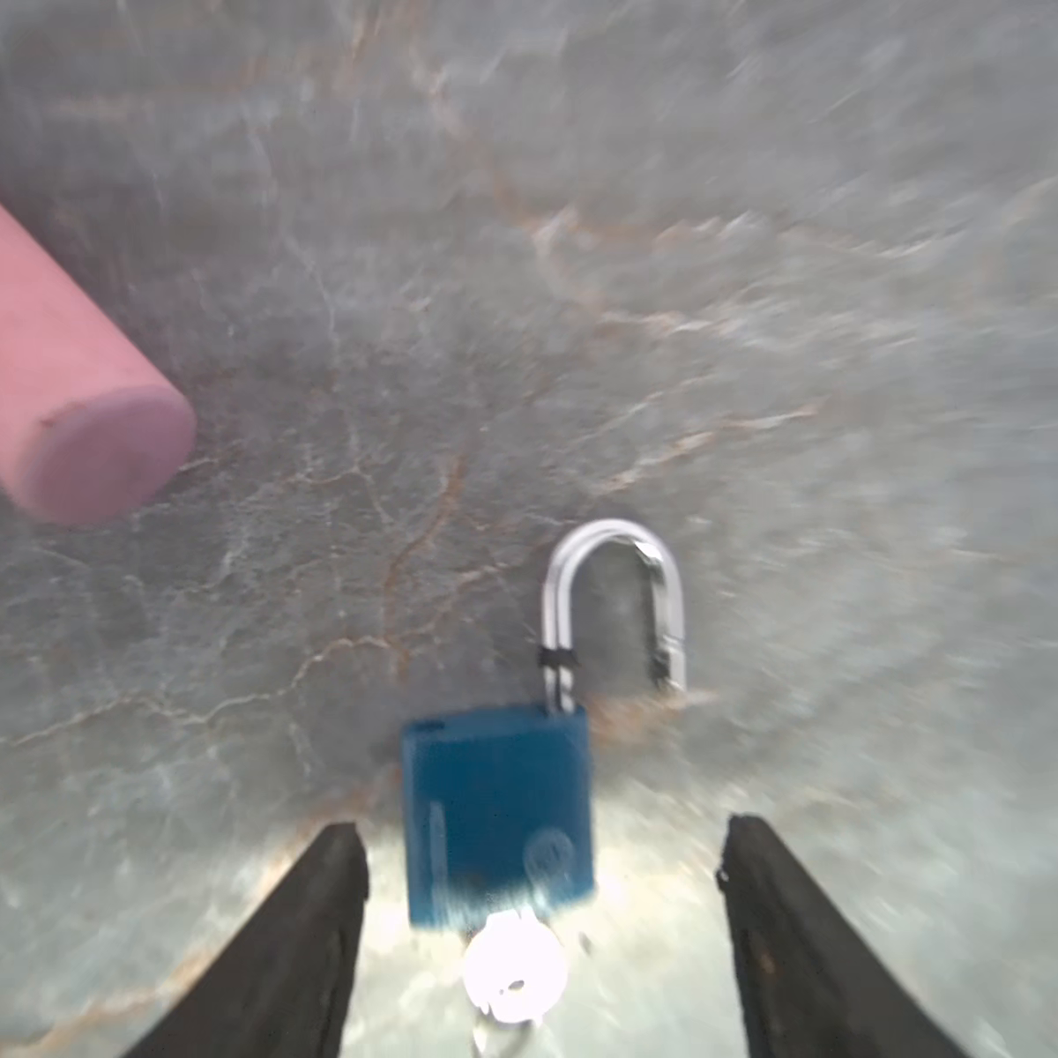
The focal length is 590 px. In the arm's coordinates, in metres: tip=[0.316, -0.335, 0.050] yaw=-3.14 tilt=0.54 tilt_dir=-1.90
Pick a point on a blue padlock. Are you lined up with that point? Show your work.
Blue padlock: pixel (497, 804)
Going straight down, the gripper lands at: (507, 810)
Offset right in the picture ≈ -0.002 m
Offset up in the picture ≈ 0.001 m
Picture right, in the arm's axes = (cos(yaw), sin(yaw)) = (cos(-3.14), sin(-3.14)) = (-1.000, -0.002)
Picture up, in the arm's axes = (-sin(yaw), cos(yaw)) = (0.002, -1.000)
Move = offset right × picture right + offset up × picture up = -0.002 × (-1.000, -0.002) + 0.001 × (0.002, -1.000) = (0.002, -0.001) m
New position = tip + move = (0.316, -0.335) + (0.002, -0.001) = (0.318, -0.336) m
Distance to move = √(0.002² + (-0.001)²) = 0.002 m
Lined up (within 0.02 m)? 0.002 < 0.02, so yes
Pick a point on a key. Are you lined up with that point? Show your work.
Key: pixel (515, 963)
Going straight down, the gripper lands at: (507, 810)
Offset right in the picture ≈ 0.003 m
Offset up in the picture ≈ -0.032 m
Picture right, in the arm's axes = (cos(yaw), sin(yaw)) = (cos(-3.14), sin(-3.14)) = (-1.000, -0.002)
Picture up, in the arm's axes = (-sin(yaw), cos(yaw)) = (0.002, -1.000)
Move = offset right × picture right + offset up × picture up = 0.003 × (-1.000, -0.002) + (-0.032) × (0.002, -1.000) = (-0.003, 0.032) m
New position = tip + move = (0.316, -0.335) + (-0.003, 0.032) = (0.313, -0.303) m
Distance to move = √((-0.003)² + 0.032²) = 0.032 m
Lined up (within 0.02 m)? 0.032 ≥ 0.02, so no
